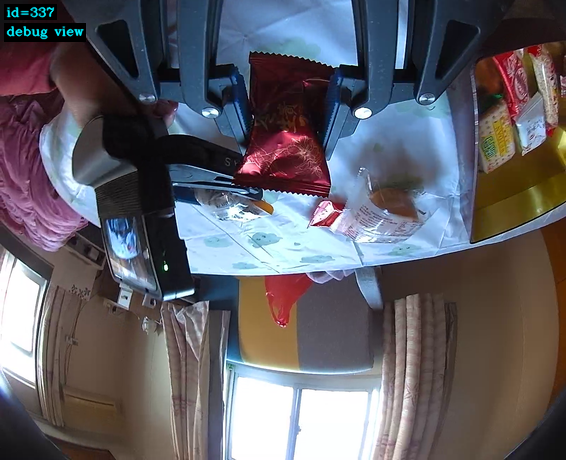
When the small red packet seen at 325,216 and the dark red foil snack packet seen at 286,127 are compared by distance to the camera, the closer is the dark red foil snack packet.
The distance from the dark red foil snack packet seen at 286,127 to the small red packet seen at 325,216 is 206 mm.
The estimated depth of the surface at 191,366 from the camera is 1156 mm.
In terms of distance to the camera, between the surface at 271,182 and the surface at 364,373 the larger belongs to the surface at 364,373.
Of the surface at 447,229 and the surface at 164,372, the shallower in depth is the surface at 447,229.
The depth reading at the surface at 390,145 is 188 mm.
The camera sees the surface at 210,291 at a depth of 1319 mm.
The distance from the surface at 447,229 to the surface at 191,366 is 1668 mm.
